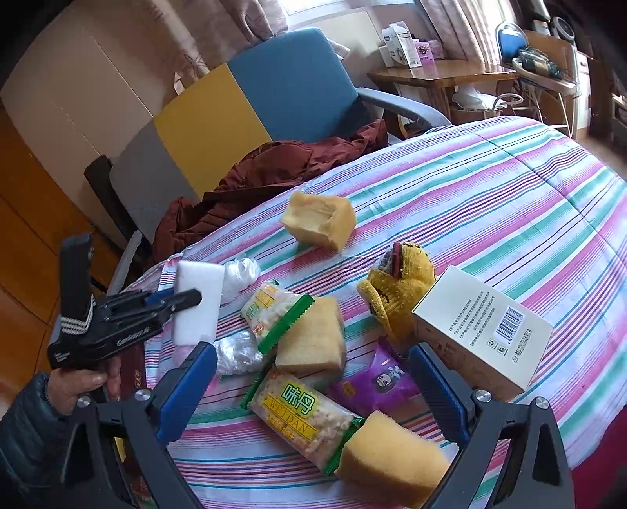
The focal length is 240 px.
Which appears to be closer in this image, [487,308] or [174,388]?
[174,388]

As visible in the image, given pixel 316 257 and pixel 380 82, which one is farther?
pixel 380 82

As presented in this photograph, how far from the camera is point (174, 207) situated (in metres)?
0.576

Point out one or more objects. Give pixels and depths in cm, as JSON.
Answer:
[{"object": "snack packets", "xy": [301, 422], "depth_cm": 16.1}]

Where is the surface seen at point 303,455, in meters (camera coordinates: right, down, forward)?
(-0.008, 0.152, 0.160)

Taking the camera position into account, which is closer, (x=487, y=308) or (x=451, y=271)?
(x=487, y=308)

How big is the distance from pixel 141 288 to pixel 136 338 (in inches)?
16.51

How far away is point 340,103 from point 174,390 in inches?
37.18

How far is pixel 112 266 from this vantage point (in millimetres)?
1124

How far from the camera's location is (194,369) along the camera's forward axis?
3.41 inches

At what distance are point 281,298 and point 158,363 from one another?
263mm

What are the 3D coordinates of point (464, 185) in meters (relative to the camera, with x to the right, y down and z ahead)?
(0.202, -0.119, 0.259)

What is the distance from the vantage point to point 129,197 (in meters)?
0.832

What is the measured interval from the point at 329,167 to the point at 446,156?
0.222m

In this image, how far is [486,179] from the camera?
246 millimetres

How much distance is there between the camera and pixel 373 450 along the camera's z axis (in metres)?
0.101

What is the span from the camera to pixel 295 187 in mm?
422

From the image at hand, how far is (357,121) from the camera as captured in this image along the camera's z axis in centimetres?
76.5
